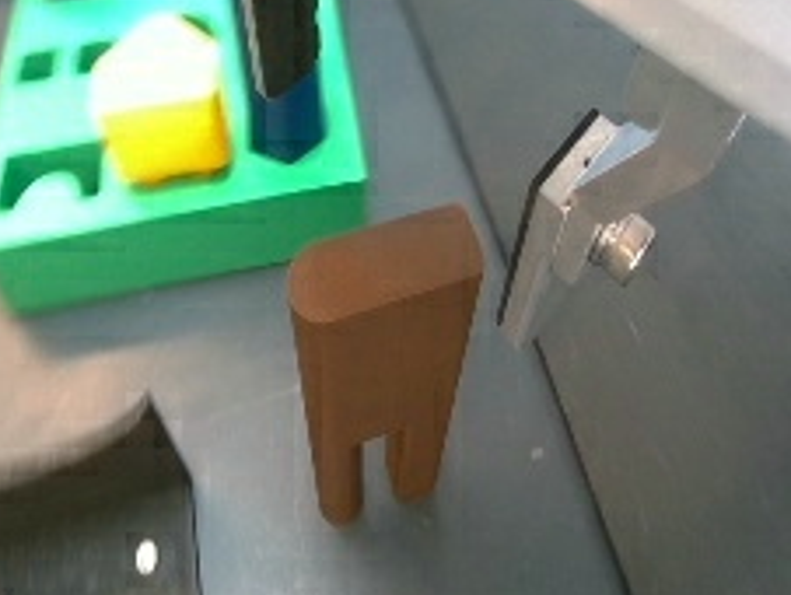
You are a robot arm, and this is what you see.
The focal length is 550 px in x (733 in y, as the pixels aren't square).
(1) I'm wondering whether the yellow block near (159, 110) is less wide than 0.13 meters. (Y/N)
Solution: Y
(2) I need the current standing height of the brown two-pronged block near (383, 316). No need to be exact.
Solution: 0.15 meters
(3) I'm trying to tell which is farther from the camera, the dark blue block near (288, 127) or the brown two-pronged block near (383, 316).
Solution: the dark blue block
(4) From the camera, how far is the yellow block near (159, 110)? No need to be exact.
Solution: 0.28 meters
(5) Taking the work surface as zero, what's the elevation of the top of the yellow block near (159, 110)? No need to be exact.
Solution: 0.10 meters
